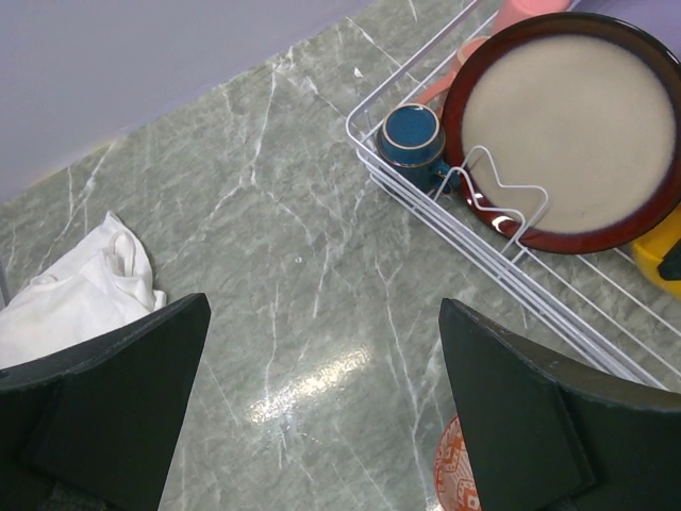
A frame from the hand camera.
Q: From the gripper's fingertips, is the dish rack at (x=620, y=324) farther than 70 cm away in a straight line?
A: no
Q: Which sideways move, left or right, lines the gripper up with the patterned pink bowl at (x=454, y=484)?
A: right
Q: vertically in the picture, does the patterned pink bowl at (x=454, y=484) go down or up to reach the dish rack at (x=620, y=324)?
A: up
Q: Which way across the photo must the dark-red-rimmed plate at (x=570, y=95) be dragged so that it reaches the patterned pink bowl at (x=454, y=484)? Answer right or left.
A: left
